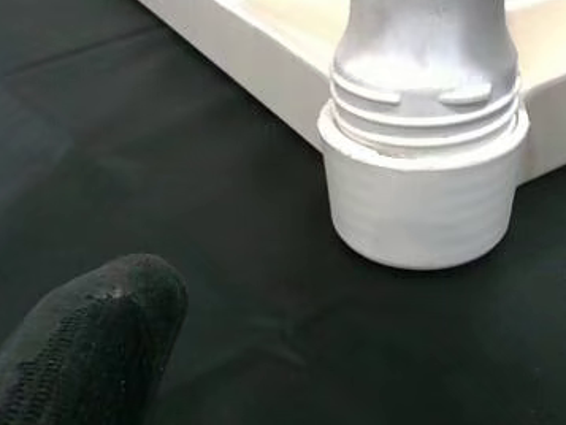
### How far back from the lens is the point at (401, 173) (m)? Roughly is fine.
~0.15 m

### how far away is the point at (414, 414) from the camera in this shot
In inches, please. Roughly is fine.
~6 in

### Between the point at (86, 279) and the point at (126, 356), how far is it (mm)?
~15 mm

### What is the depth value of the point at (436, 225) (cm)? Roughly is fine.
~16 cm

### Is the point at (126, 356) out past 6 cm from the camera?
Yes

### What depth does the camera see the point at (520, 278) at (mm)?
~172 mm

